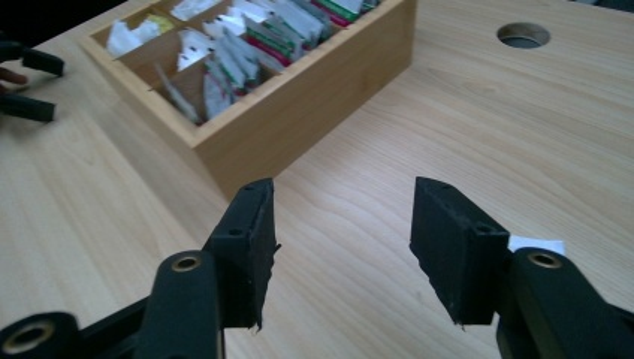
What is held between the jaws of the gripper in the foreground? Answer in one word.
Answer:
Nothing
From where this photo was taken, how far away is point (48, 45)? Reply in plain English.
Answer:
Somewhere near 48.2 cm.
Quick one: depth of the box near (299, 112)? Reply in plain English.
Answer:
Around 24.9 cm.
how far between point (66, 51) and the box near (299, 112)
Reply in plain English.
Answer:
Somewhere around 42.7 cm.
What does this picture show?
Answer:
An open black gripper is above a light wood-grain table with a divided wooden box full of small packets, a round hole in the tabletop, and part of another black gripper at the left edge.
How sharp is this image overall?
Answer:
The image is somewhat soft and grainy, with slight blur.
Looking at this photo, what's the depth of point (533, 214)? Reply in plain English.
Answer:
The camera is 22.0 cm from point (533, 214).
